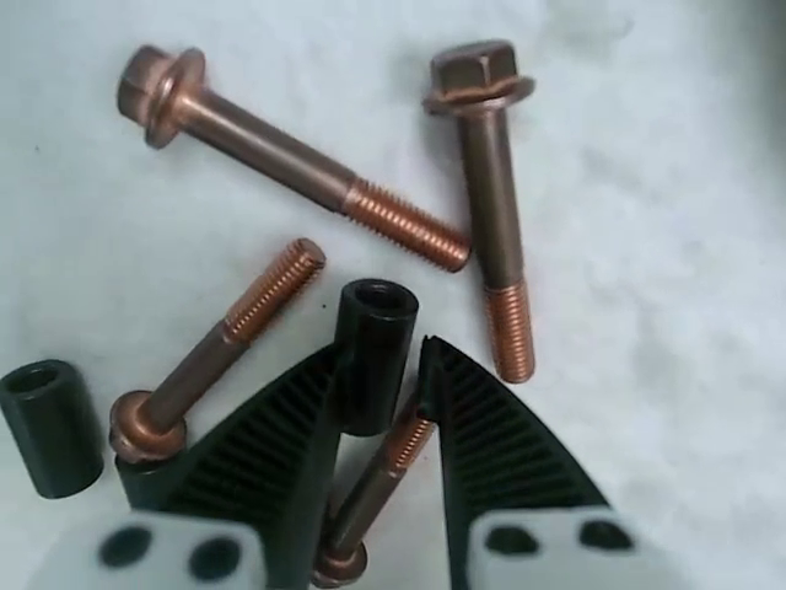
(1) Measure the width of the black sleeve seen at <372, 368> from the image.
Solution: approx. 1.4 cm
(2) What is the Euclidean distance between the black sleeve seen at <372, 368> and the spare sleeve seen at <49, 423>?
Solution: approx. 9.4 cm
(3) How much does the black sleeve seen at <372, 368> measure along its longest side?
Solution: approx. 3.7 cm
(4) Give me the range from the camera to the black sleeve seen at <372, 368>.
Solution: approx. 12.3 cm
